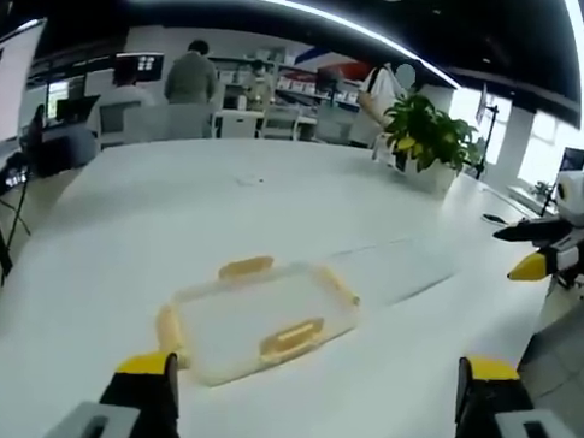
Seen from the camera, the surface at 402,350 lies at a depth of 20.8 cm.
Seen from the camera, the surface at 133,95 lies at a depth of 164.1 cm.
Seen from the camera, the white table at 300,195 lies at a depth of 54.9 cm.
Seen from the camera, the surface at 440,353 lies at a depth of 20.4 cm.
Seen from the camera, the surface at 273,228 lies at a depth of 39.9 cm.
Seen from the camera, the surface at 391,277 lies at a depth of 32.0 cm.
